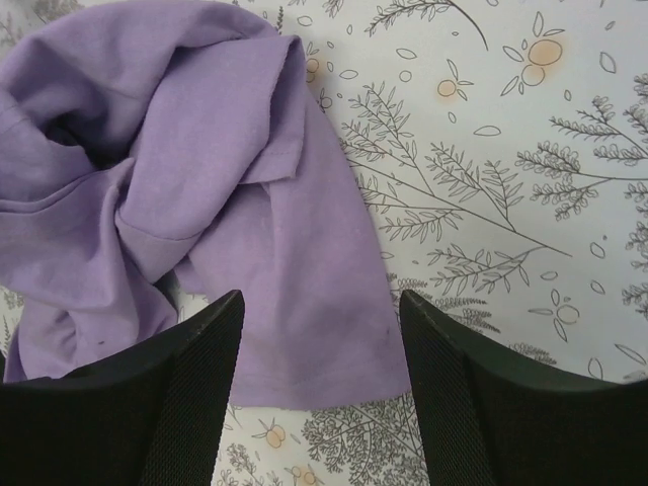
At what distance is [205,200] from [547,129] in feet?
0.526

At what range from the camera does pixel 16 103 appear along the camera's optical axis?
179mm

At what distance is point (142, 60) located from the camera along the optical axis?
19.4cm

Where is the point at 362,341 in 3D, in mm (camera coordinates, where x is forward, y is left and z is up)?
(193, -19, -46)

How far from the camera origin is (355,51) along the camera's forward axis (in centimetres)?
21.1

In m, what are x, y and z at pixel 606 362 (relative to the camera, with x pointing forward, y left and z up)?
(0.162, -0.116, -0.047)

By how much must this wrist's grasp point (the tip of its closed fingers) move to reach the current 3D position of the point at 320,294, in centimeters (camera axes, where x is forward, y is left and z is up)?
(4.4, 0.1, -0.3)

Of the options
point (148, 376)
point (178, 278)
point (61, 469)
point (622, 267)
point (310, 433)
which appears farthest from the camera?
point (178, 278)

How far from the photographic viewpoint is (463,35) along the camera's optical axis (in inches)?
7.32

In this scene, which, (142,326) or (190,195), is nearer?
(190,195)

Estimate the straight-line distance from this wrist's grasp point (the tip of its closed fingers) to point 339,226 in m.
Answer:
0.056

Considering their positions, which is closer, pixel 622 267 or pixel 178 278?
pixel 622 267

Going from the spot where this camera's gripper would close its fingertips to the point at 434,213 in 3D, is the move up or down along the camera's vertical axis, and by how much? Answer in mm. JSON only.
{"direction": "up", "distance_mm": 36}

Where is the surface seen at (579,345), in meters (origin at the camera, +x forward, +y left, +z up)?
(0.166, -0.108, -0.041)

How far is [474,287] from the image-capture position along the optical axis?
0.185m

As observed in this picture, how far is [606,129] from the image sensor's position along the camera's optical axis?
161mm

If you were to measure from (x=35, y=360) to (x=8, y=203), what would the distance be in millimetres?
195

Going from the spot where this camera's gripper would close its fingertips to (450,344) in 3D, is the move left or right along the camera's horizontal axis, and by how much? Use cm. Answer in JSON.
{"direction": "right", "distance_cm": 3.0}

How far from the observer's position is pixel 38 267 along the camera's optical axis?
21.3 centimetres

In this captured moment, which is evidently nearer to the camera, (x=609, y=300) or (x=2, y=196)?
(x=609, y=300)

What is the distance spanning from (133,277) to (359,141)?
153mm

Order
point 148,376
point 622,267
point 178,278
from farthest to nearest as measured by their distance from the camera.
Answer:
point 178,278, point 622,267, point 148,376

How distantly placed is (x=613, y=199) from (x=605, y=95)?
0.043 metres

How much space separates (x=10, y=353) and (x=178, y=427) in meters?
0.343

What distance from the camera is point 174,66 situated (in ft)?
0.663

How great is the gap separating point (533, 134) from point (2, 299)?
0.469 meters

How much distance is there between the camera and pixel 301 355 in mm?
203
